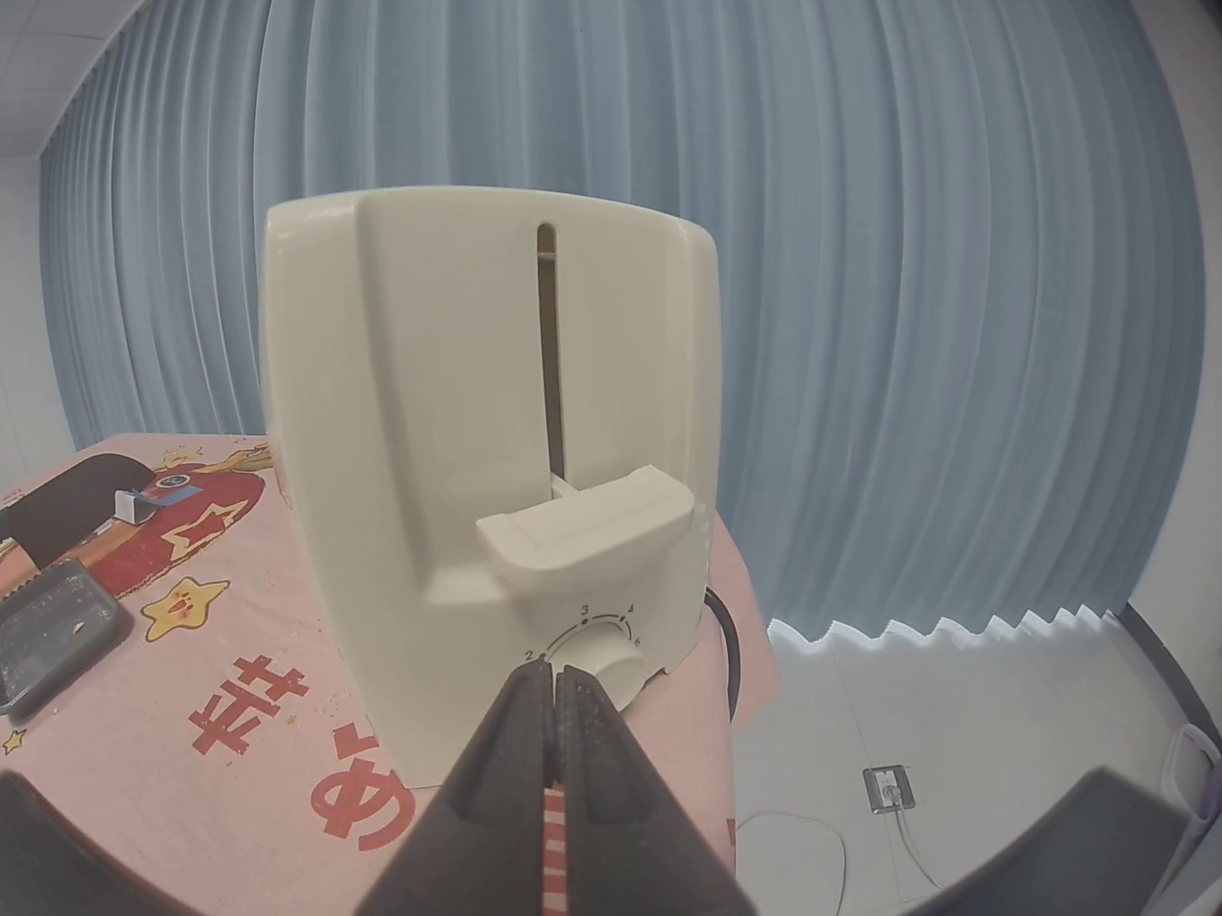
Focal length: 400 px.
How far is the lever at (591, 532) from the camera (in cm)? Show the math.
True size: about 2.4 cm
Edges: (578, 490), (608, 583)
Size in the image = sqrt((608 - 578)^2 + (583 - 490)^2) = 98 px
Distance = focal length * true size / size in the image = 400 * 2.4 / 98 = 9.8 cm
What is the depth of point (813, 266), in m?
0.665
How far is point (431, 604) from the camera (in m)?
0.083
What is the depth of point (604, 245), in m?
0.088
